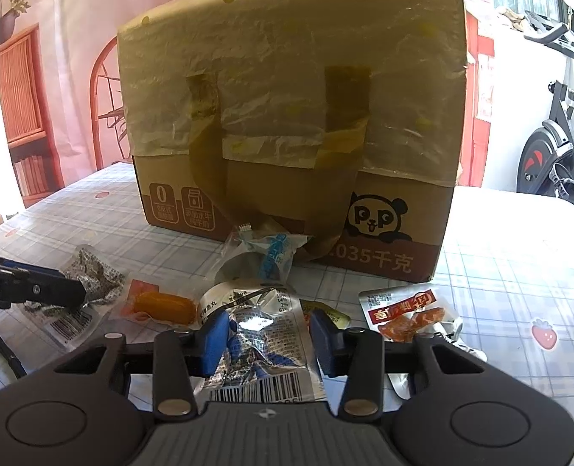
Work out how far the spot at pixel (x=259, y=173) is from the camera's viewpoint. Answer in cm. 23.9
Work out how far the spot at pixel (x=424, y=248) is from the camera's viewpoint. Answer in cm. 21.4
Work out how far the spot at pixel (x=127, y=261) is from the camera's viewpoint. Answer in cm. 27.0
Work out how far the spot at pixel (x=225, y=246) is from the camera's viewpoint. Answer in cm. 26.1
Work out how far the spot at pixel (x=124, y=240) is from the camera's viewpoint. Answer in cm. 30.7
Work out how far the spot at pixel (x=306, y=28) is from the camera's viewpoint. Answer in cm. 17.2
